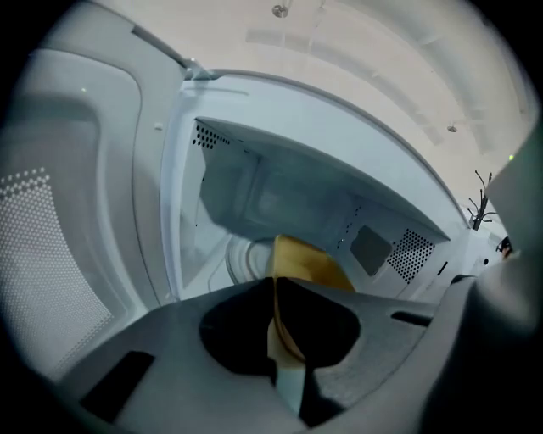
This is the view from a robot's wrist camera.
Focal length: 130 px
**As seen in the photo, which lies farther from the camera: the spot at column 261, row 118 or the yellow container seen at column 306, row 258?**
Looks like the yellow container seen at column 306, row 258.

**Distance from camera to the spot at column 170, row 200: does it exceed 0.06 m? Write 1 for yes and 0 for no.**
1

